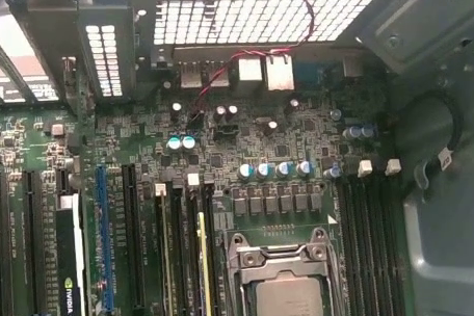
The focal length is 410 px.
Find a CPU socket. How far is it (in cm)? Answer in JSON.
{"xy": [287, 305], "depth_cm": 26.4}
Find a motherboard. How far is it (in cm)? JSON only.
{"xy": [153, 244], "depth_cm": 26.5}
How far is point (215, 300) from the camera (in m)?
0.264
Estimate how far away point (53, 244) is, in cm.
25.7
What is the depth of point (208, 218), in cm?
26.7
